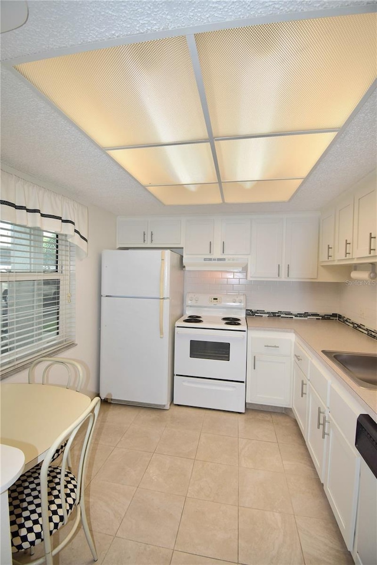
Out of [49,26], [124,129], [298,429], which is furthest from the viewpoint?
[298,429]

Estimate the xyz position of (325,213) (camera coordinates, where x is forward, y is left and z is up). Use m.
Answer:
(2.65, -1.46, 0.73)

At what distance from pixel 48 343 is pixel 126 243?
1524 millimetres

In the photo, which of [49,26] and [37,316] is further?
[37,316]

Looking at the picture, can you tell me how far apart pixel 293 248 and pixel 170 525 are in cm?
266

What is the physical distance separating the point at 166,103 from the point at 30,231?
59.2 inches

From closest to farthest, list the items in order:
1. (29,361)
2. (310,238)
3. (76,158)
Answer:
(76,158) → (29,361) → (310,238)

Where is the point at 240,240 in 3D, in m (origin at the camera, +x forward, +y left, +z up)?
(2.98, -0.62, 0.50)

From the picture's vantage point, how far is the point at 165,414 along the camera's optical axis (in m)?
2.63

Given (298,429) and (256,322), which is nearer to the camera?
(298,429)

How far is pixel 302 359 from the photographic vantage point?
2201 mm

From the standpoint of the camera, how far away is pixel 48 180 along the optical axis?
80.7 inches

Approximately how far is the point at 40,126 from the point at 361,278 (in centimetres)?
237

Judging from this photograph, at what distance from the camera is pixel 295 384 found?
2.46m

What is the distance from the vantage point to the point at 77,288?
2.51m

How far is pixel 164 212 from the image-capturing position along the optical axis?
9.73 ft

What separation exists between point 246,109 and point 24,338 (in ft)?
7.13

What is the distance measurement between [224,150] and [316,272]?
192cm

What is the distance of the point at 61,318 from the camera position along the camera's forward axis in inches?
93.6

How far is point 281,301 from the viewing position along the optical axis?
318 centimetres

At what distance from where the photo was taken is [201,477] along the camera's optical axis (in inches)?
71.6

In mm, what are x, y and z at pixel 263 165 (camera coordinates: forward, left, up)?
(1706, -515, 805)

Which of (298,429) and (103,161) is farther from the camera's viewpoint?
(298,429)
